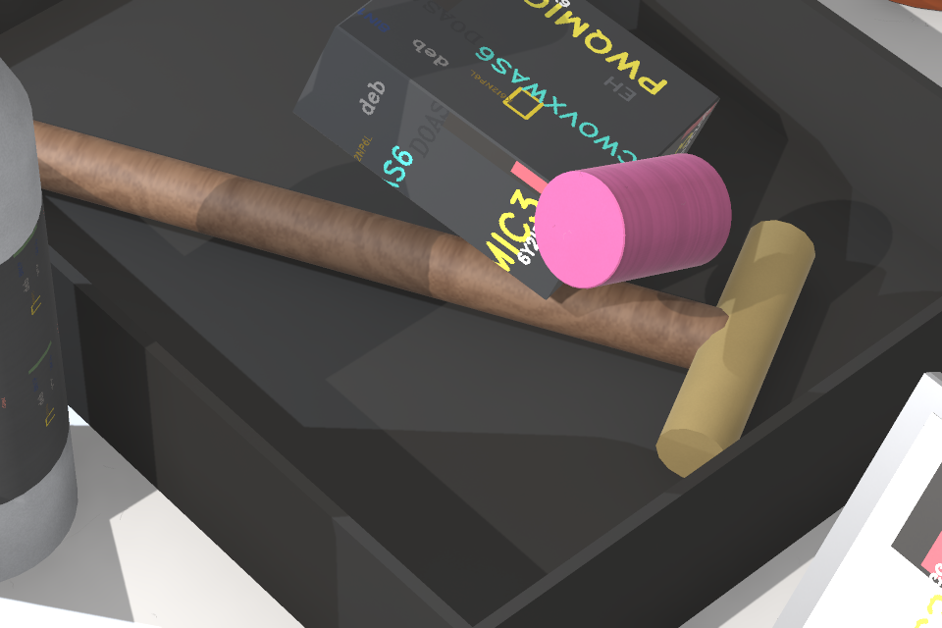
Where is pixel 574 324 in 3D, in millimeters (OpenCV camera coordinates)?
(38, 4, 1185)

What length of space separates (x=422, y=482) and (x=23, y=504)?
144mm

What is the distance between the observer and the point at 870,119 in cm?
122.6

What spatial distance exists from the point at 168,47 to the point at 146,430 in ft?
0.75

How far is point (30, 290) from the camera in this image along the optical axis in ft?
3.42

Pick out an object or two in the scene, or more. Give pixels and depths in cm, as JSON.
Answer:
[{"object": "box", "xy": [496, 109], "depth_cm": 116.9}, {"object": "cylinder", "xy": [632, 220], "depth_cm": 110.1}]

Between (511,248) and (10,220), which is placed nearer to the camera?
(10,220)

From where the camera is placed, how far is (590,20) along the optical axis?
1.23m

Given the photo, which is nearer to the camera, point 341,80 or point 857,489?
point 857,489

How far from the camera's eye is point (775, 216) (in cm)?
124.6

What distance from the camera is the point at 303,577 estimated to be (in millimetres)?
1091

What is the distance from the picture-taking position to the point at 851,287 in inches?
48.05

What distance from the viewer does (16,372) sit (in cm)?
105.8

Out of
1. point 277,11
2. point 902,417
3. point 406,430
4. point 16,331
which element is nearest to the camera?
point 902,417

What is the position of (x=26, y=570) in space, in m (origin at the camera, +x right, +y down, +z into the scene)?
(-0.155, 0.089, 1.127)

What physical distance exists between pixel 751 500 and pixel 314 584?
0.15 m

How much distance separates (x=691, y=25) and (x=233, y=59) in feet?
0.60

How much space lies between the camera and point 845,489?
1.14 meters
